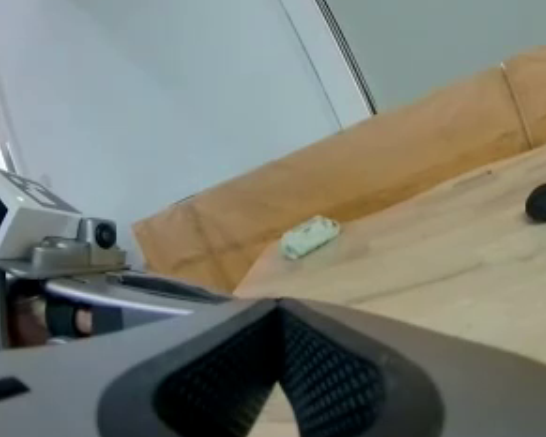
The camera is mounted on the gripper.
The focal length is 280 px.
the point at x=60, y=105 depth (millimeters):
1287
estimated depth of the point at x=124, y=297 (millimeters):
129
the point at x=490, y=105 depth estimate (millimeters):
645
which farther the point at x=500, y=173 or the point at x=122, y=70:
point at x=122, y=70
